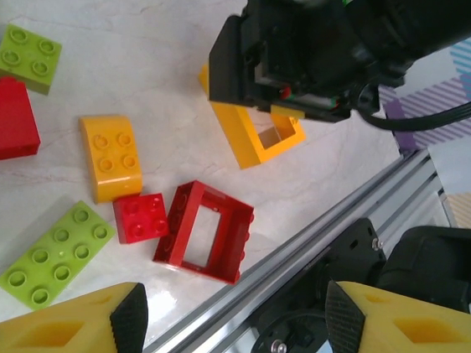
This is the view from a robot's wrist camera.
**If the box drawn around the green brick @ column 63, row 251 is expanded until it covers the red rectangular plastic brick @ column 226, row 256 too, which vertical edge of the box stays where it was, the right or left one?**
Left

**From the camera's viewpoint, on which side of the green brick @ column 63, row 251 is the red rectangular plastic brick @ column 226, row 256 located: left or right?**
Right

